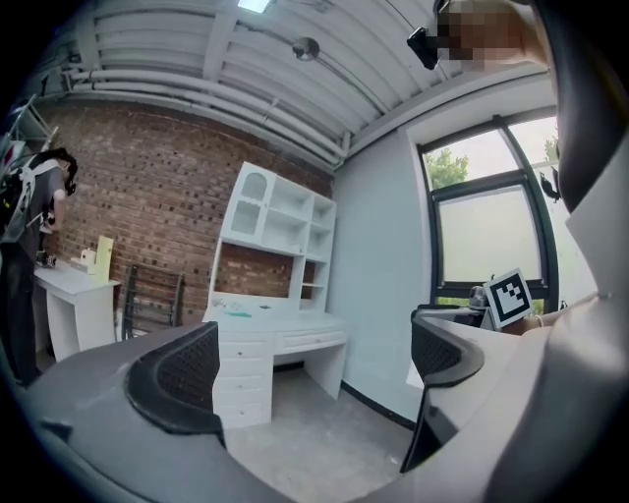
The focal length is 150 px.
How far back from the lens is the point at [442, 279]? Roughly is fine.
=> 100 centimetres.
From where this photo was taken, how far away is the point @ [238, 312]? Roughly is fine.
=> 86 centimetres.
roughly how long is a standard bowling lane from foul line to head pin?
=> It's 60 feet, or about 18.3 metres.
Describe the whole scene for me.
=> It's a fisheye view of a room with a brick wall, a pale painted wall and exposed pipes along the ceiling. A white desk with a shelf hutch stands in the corner, and a large dark-framed window is on the right. A person wearing a backpack is at a small white table on the left, and dark gripper parts fill the bottom edge.
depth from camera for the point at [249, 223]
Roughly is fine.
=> 109 centimetres.
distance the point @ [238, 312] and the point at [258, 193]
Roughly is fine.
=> 94 centimetres.
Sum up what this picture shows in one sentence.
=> A wide-angle gripper camera view of a room with white furniture, a person on the left, and a black-and-white square marker near the window on the right.
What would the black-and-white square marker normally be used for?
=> Visual tracking and pose estimation
